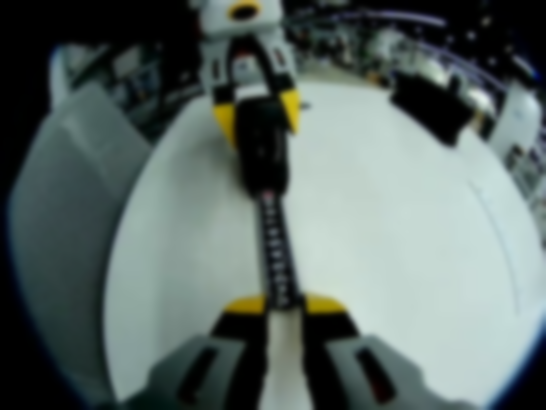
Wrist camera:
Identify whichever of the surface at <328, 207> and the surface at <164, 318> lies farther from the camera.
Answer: the surface at <328, 207>
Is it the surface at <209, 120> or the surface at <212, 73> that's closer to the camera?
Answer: the surface at <212, 73>
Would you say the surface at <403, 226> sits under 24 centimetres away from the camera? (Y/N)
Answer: Y
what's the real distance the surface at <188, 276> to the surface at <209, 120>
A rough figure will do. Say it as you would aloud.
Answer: thirty centimetres
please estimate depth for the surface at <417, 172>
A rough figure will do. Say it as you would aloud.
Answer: twenty centimetres
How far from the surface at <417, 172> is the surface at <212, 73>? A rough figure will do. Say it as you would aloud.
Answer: twenty-nine centimetres
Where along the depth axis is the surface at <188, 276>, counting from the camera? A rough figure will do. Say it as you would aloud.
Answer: fourteen centimetres
